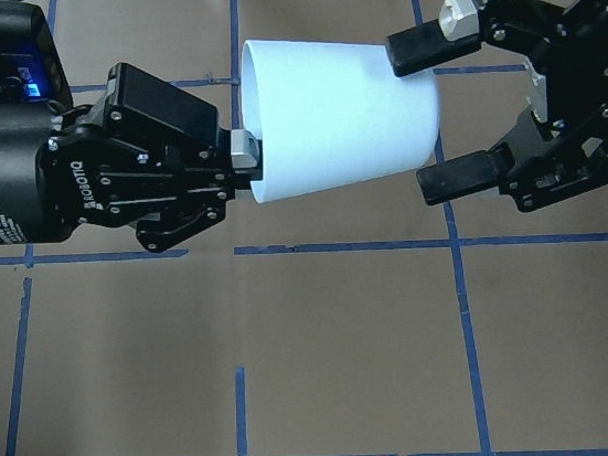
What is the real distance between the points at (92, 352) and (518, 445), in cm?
45.3
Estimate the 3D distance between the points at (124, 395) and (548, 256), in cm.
49.5
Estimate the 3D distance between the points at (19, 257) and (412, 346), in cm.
45.7
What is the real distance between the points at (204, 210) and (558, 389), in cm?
54.7
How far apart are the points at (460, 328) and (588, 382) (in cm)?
13.8
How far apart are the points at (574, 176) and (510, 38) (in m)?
0.11
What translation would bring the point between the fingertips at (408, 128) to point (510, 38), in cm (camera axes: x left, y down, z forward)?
-3.0, -2.9, -5.3
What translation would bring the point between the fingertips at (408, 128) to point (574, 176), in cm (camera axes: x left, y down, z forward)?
-9.1, 2.1, 2.1
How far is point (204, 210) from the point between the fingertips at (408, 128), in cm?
11.5
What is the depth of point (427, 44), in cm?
33.1
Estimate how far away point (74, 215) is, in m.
0.42
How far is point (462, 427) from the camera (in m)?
0.79
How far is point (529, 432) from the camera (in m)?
0.78
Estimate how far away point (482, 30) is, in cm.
32.4
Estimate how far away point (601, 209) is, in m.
0.88
